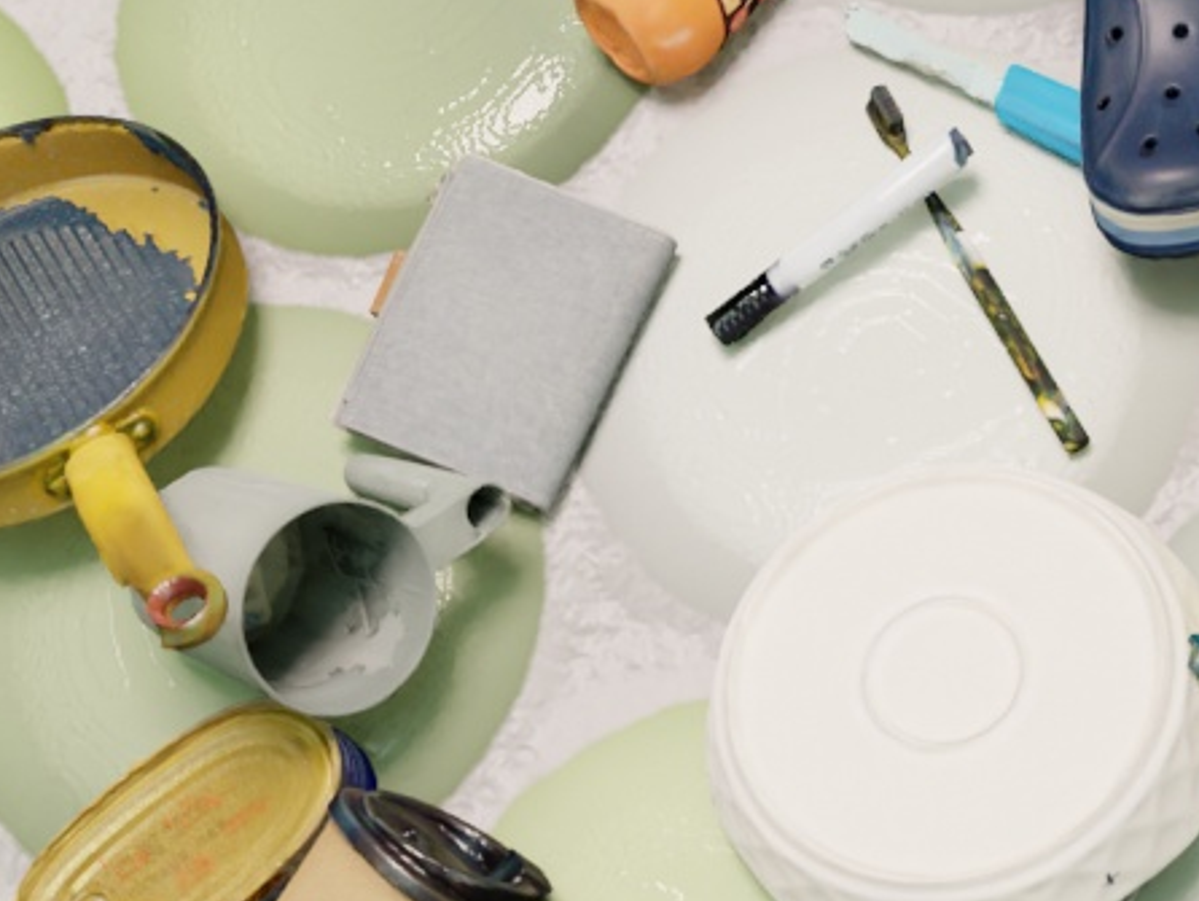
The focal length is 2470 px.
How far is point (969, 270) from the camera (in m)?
1.003
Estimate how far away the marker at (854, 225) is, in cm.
101.0
